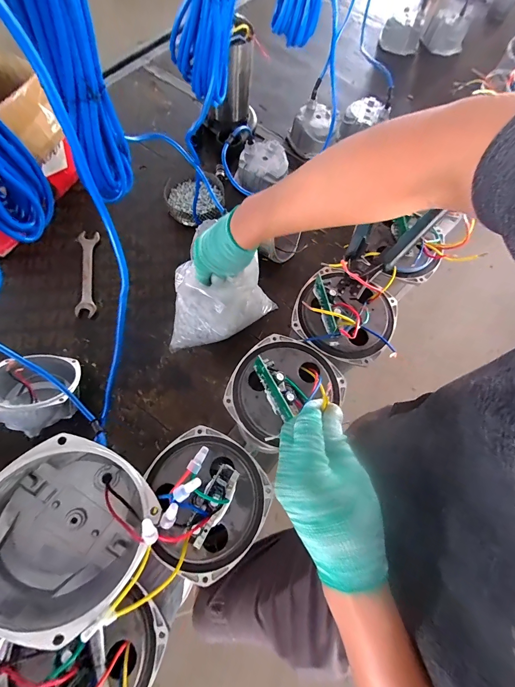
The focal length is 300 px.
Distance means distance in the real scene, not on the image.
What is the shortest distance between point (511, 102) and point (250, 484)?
1.350 ft

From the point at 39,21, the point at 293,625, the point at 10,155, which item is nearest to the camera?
the point at 39,21

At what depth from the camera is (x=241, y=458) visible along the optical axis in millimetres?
341

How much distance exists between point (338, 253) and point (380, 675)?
0.680 meters

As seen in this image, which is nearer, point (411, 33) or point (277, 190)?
point (277, 190)

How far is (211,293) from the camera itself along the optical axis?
49.6 cm

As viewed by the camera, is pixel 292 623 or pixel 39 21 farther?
pixel 292 623

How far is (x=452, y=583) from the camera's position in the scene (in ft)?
0.744

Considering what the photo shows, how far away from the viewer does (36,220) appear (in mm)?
358

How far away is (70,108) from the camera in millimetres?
293

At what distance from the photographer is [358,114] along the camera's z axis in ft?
2.666

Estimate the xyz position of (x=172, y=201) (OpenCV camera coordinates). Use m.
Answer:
(-0.205, -0.341, 0.729)

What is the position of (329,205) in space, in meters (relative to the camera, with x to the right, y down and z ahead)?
(0.080, -0.155, 0.340)

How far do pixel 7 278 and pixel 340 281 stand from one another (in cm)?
71.0

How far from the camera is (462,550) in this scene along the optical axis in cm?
23.1

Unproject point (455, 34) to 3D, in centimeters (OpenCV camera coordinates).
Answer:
(67.0, -104.6, 102.2)

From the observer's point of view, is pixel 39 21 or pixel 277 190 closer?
pixel 39 21

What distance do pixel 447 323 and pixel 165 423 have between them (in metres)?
1.507

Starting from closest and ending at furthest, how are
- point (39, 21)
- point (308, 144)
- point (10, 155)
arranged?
point (39, 21)
point (10, 155)
point (308, 144)

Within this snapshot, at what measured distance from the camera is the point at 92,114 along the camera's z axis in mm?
305

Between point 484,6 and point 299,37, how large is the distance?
1.215m

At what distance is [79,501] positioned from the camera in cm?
30.3

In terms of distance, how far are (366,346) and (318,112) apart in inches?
28.92
